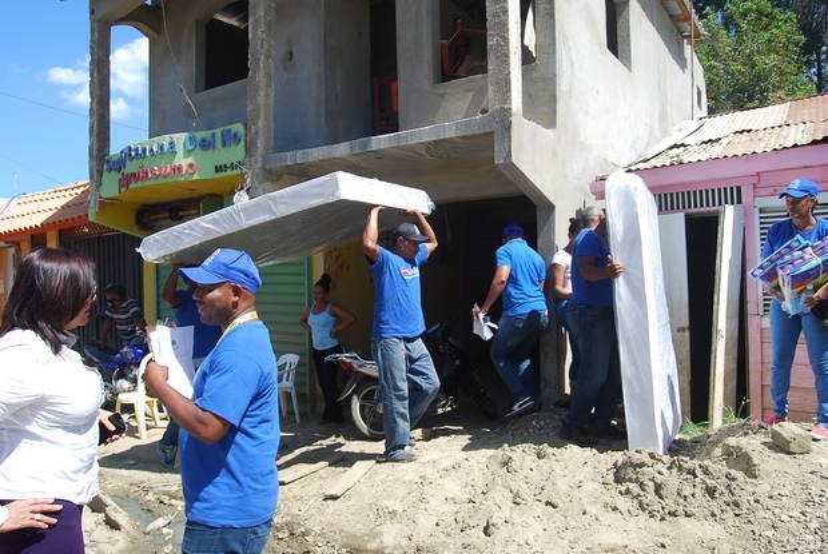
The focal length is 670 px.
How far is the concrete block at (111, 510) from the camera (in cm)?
474.2
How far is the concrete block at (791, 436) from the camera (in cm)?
408.2
